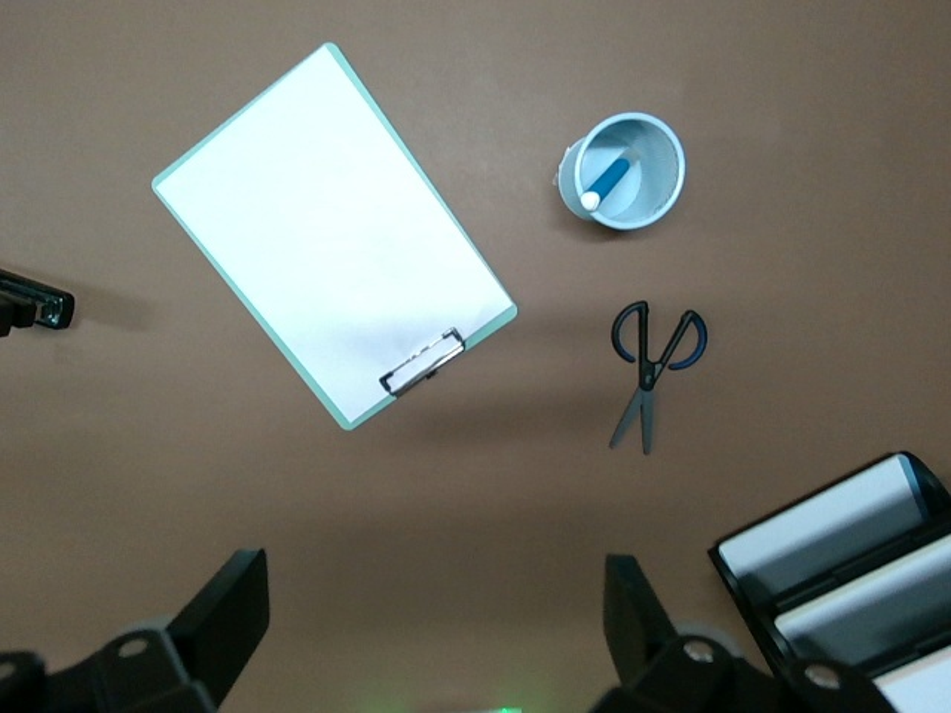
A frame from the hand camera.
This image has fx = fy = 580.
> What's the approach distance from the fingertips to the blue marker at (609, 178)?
35.7 cm.
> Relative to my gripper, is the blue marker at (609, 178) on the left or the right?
Right.
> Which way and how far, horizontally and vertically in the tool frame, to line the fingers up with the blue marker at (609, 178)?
Right by 12.8 cm, up by 17.6 cm.
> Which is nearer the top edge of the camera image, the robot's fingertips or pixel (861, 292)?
Pixel (861, 292).
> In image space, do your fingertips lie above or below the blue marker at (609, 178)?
Below.
